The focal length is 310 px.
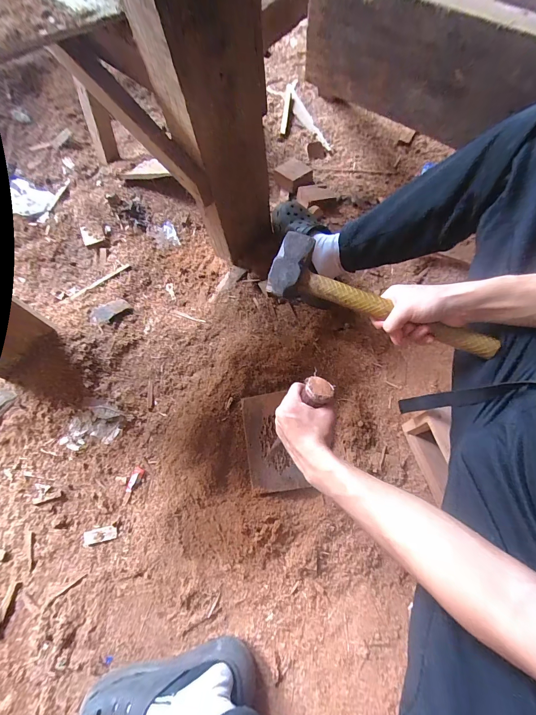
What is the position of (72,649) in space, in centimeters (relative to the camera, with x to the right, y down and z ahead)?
(-33.5, 50.0, 52.5)

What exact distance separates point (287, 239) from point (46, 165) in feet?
3.518

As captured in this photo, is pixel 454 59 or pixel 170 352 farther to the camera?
pixel 170 352

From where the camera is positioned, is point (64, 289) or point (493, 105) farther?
point (64, 289)

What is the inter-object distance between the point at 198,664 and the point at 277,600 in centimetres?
14.5

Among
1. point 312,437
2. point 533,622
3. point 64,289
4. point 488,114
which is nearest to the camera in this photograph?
point 533,622

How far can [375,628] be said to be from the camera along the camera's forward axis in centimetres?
50.6

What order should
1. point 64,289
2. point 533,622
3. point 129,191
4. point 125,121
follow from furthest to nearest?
point 129,191 > point 64,289 > point 125,121 > point 533,622

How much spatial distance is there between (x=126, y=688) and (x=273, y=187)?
114.3cm

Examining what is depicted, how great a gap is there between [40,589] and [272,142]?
4.269ft

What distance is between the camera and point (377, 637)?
1.643ft

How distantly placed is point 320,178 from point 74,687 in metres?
1.254

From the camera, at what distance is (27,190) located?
995 mm

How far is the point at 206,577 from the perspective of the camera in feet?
1.789

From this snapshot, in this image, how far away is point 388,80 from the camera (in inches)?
18.92

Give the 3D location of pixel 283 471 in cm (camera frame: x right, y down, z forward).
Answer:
(2.8, 21.2, 56.8)

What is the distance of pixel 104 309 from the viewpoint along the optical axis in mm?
726

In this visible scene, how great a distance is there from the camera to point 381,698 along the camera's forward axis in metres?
0.469

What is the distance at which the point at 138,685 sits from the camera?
459 mm

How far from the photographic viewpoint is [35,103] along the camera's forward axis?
1168 millimetres

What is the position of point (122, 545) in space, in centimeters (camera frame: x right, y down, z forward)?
(-27.4, 35.2, 57.5)

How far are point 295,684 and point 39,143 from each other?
5.176 ft

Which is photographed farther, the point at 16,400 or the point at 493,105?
the point at 16,400
